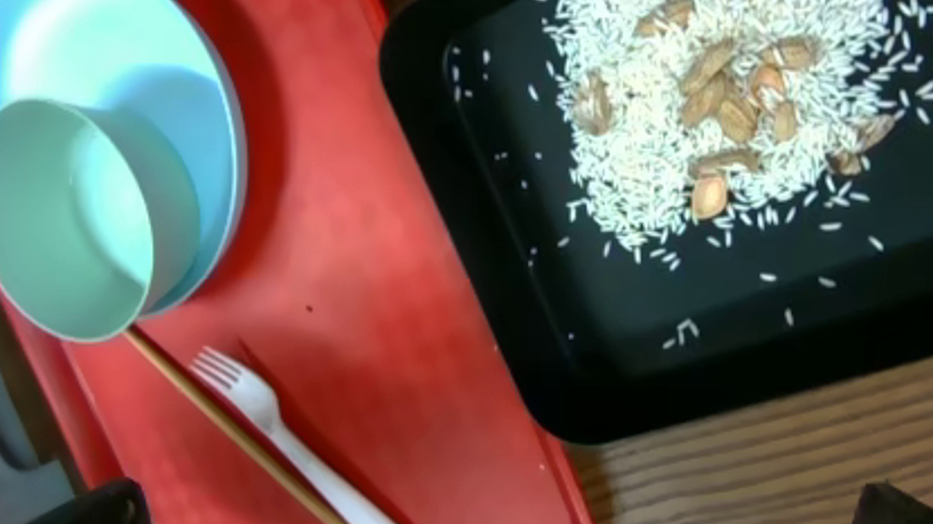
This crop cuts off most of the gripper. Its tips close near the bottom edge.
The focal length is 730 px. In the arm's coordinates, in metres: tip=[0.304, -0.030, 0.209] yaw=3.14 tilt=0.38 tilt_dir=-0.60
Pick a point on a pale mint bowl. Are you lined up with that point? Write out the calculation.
Pale mint bowl: at (84, 208)
Spot straight below the gripper: (669, 227)
Offset right in the picture ≈ -0.312 m
Offset up in the picture ≈ -0.009 m (as if seen from straight overhead; perspective puts the point's pixel above the landing spot)
Picture right, in the arm's axes = (cos(yaw), sin(yaw)) = (cos(3.14), sin(3.14)) = (-1.000, 0.002)
Picture up, in the arm's axes = (-sin(yaw), cos(yaw)) = (-0.002, -1.000)
Move = offset right * picture right + offset up * picture up = -0.312 * (-1.000, 0.002) + (-0.009) * (-0.002, -1.000) = (0.312, 0.008) m
Goal = tip + move = (0.304, -0.030) + (0.312, 0.008) = (0.616, -0.022) m
Length of the move = sqrt(0.312^2 + 0.008^2) = 0.312 m
Lined up (within 0.02 m)? 0.312 >= 0.02, so no
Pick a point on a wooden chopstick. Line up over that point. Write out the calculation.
Wooden chopstick: at (304, 495)
Spot straight below the gripper: (669, 227)
Offset right in the picture ≈ -0.182 m
Offset up in the picture ≈ -0.156 m
Picture right, in the arm's axes = (cos(yaw), sin(yaw)) = (cos(3.14), sin(3.14)) = (-1.000, 0.002)
Picture up, in the arm's axes = (-sin(yaw), cos(yaw)) = (-0.002, -1.000)
Move = offset right * picture right + offset up * picture up = -0.182 * (-1.000, 0.002) + (-0.156) * (-0.002, -1.000) = (0.182, 0.156) m
Goal = tip + move = (0.304, -0.030) + (0.182, 0.156) = (0.486, 0.126) m
Length of the move = sqrt(0.182^2 + 0.156^2) = 0.240 m
Lined up already (within 0.02 m)? 0.240 >= 0.02, so no
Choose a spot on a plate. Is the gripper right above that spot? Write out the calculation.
Plate: at (84, 39)
Spot straight below the gripper: (669, 227)
Offset right in the picture ≈ -0.296 m
Offset up in the picture ≈ 0.080 m
Picture right, in the arm's axes = (cos(yaw), sin(yaw)) = (cos(3.14), sin(3.14)) = (-1.000, 0.002)
Picture up, in the arm's axes = (-sin(yaw), cos(yaw)) = (-0.002, -1.000)
Move = offset right * picture right + offset up * picture up = -0.296 * (-1.000, 0.002) + 0.080 * (-0.002, -1.000) = (0.296, -0.081) m
Goal = tip + move = (0.304, -0.030) + (0.296, -0.081) = (0.600, -0.111) m
Length of the move = sqrt(0.296^2 + (-0.081)^2) = 0.307 m
Lined up (within 0.02 m)? 0.307 >= 0.02, so no
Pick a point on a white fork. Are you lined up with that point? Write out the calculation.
White fork: at (243, 387)
Spot straight below the gripper: (669, 227)
Offset right in the picture ≈ -0.215 m
Offset up in the picture ≈ -0.100 m
Picture right, in the arm's axes = (cos(yaw), sin(yaw)) = (cos(3.14), sin(3.14)) = (-1.000, 0.002)
Picture up, in the arm's axes = (-sin(yaw), cos(yaw)) = (-0.002, -1.000)
Move = offset right * picture right + offset up * picture up = -0.215 * (-1.000, 0.002) + (-0.100) * (-0.002, -1.000) = (0.215, 0.100) m
Goal = tip + move = (0.304, -0.030) + (0.215, 0.100) = (0.519, 0.070) m
Length of the move = sqrt(0.215^2 + 0.100^2) = 0.237 m
Lined up (within 0.02 m)? 0.237 >= 0.02, so no
